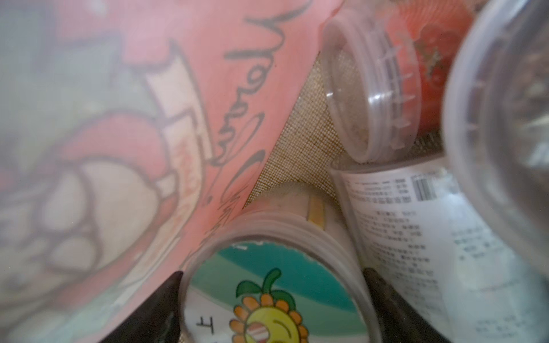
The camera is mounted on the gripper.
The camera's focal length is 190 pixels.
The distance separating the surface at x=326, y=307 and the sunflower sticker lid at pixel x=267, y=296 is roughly 21 millimeters.
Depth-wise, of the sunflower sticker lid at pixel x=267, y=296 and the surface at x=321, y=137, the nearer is the sunflower sticker lid at pixel x=267, y=296.
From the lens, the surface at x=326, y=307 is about 68 millimeters away.
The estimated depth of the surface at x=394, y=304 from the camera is 70 millimeters.
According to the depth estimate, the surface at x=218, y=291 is 74 millimeters from the camera.
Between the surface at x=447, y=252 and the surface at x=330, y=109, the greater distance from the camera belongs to the surface at x=330, y=109.
